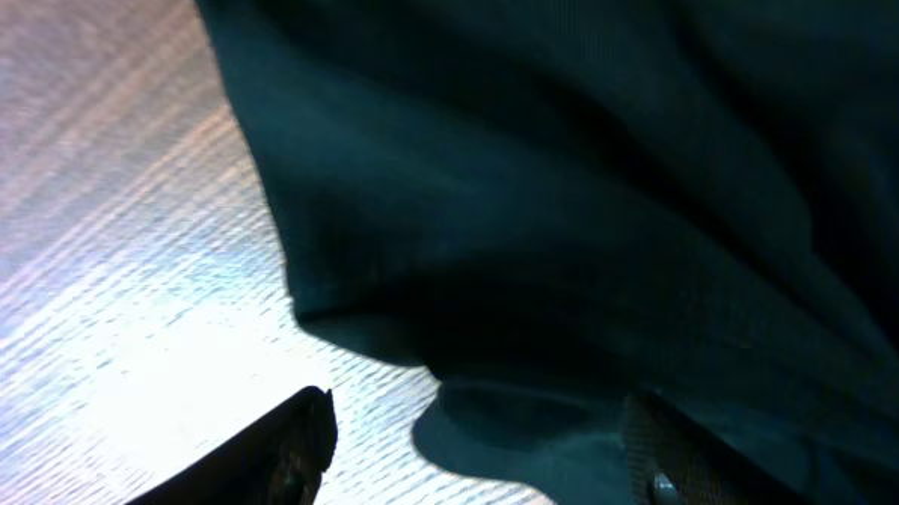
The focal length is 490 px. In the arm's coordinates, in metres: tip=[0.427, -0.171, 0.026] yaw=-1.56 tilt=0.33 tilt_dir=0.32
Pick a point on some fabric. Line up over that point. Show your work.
Fabric: at (611, 160)
Going straight down, the gripper lands at: (491, 350)
Offset right in the image ≈ 0.029 m
Offset up in the image ≈ 0.049 m
Image right, in the arm's axes = (cos(yaw), sin(yaw)) = (cos(-1.56), sin(-1.56)) = (0.011, -1.000)
Image up, in the arm's axes = (-sin(yaw), cos(yaw)) = (1.000, 0.011)
Move = offset right × image right + offset up × image up = 0.029 × (0.011, -1.000) + 0.049 × (1.000, 0.011) = (0.049, -0.028) m
Target = tip + move = (0.427, -0.171) + (0.049, -0.028) = (0.476, -0.199) m
Length of the move = √(0.049² + (-0.028)²) = 0.056 m
Lined up to begin with (within 0.02 m)? 0.056 ≥ 0.02, so no
